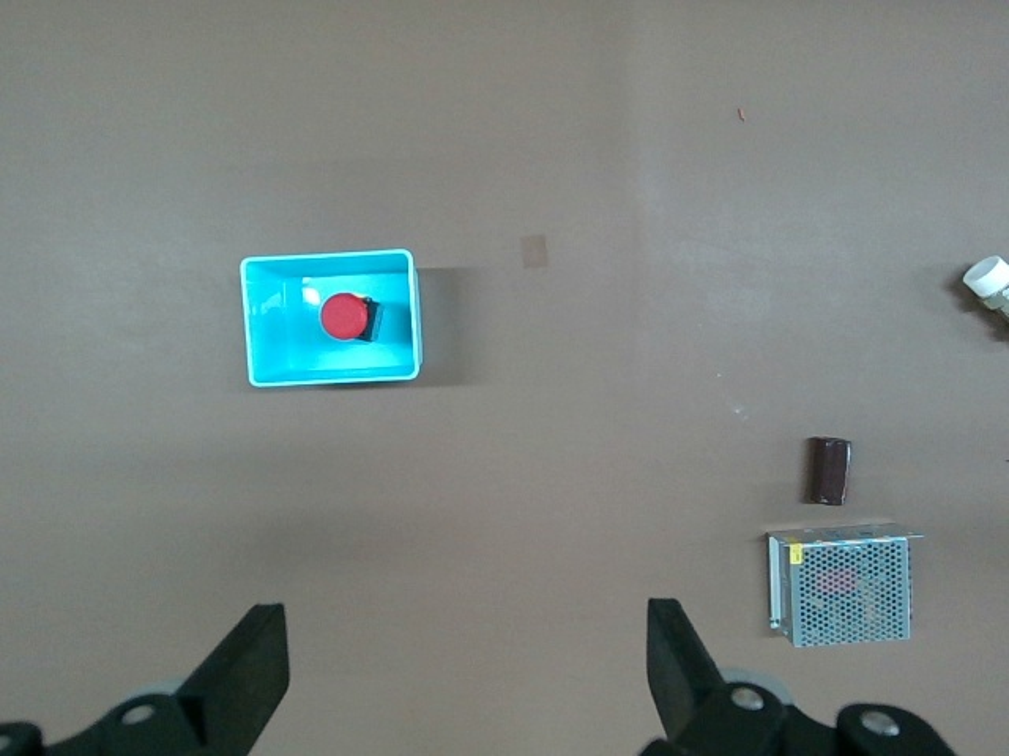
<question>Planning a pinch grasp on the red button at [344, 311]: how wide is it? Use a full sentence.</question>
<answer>To fit around the red button at [344, 311], the fingers should spread 3.8 centimeters.</answer>
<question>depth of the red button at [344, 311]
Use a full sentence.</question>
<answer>The red button at [344, 311] is at a depth of 49.8 centimeters.</answer>
